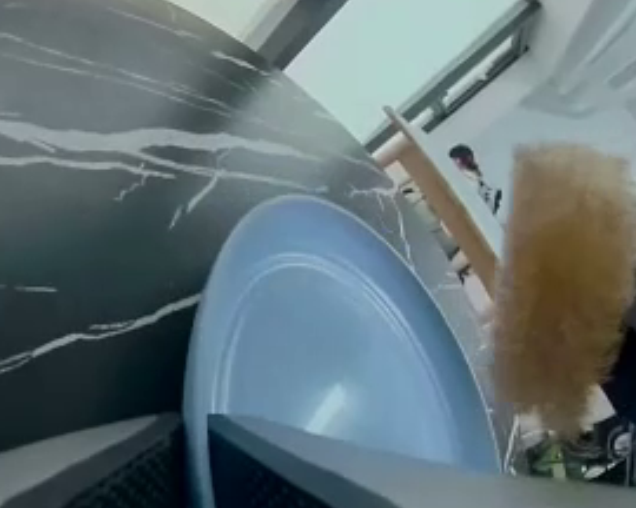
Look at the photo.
[request] Camera-to-plate at column 345, row 346 range? Report lengths in cm.
[reply] 19.6 centimetres.
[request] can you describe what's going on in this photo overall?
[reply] a gripper is holding the edge of a blue plate over or beside a dark surface with white marble-like veins. the view is tilted, with bright panels that look like windows at the top and a person in the background. there's also a blurry, fuzzy tan patch on the right.
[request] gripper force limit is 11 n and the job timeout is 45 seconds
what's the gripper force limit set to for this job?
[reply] the gripper force limit is 11 n.
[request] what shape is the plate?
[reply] it's a round plate that looks oval from this angle.
